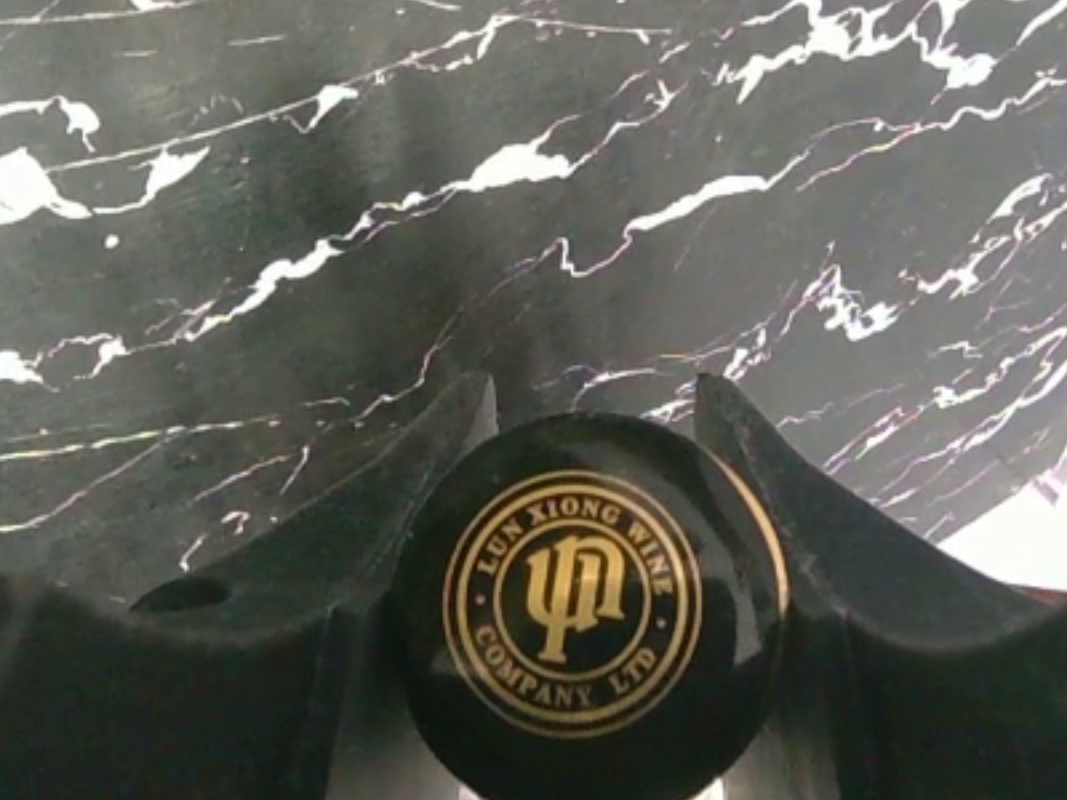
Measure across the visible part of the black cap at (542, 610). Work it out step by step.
Physical span ≈ 3.1 cm
Edge pixels: (395, 581), (777, 657)
Span in the image = √((777 - 395)² + (657 - 581)²) = 389 px
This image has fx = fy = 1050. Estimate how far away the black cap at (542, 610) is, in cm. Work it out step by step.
Distance = focal length × physical span / span in the image = 1050 × 3.1 / 389 = 8.4 cm
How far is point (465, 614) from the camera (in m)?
0.08
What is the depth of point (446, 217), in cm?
25.0
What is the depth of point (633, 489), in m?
0.09
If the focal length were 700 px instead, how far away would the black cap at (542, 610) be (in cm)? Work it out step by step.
Distance = focal length × physical span / span in the image = 700 × 3.1 / 389 = 5.6 cm
